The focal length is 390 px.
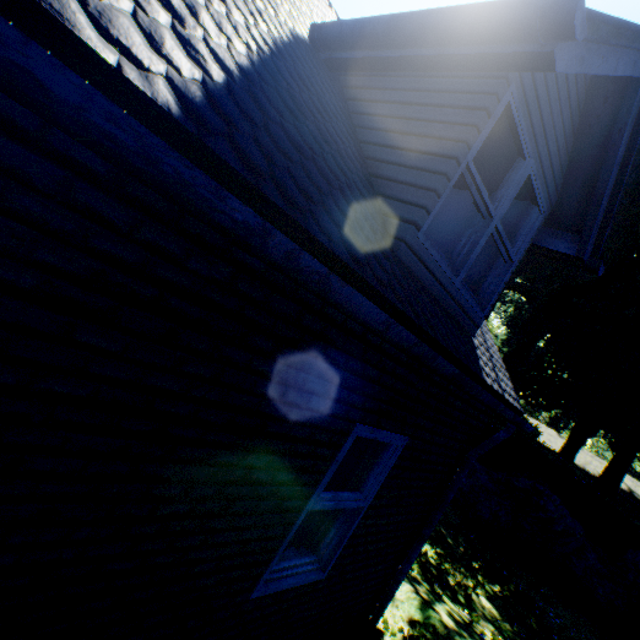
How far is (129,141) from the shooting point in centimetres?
102

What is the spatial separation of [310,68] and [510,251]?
2802 millimetres

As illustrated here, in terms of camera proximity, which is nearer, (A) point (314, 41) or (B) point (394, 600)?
(A) point (314, 41)

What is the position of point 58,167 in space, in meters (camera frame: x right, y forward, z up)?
(-0.86, 1.31, 0.51)

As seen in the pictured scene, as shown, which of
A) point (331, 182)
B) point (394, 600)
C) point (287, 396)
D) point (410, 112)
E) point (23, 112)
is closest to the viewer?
point (23, 112)

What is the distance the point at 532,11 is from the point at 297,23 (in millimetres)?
2228

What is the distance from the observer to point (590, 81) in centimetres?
376

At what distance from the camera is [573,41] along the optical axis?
2.13m

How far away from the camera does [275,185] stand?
5.35ft

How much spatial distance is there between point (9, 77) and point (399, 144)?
3.02 meters

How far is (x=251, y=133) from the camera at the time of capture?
1651 millimetres

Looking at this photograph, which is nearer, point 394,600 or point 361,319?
point 361,319

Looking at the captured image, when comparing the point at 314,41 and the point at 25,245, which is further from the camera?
the point at 314,41

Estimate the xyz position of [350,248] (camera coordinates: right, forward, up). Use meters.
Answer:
(0.17, 2.12, 0.40)

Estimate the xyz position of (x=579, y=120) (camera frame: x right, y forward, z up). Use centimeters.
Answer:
(282, 398, 217)

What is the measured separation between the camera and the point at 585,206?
427 centimetres

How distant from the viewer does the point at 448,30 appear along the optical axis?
2.55m

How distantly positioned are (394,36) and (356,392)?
2.79 m

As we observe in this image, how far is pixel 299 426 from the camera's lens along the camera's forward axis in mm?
2753

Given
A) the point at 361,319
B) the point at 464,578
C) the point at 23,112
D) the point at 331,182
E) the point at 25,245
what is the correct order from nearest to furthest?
the point at 23,112 → the point at 25,245 → the point at 361,319 → the point at 331,182 → the point at 464,578

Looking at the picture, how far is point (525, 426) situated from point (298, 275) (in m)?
4.86

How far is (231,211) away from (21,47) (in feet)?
1.99

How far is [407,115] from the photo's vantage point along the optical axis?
340 centimetres
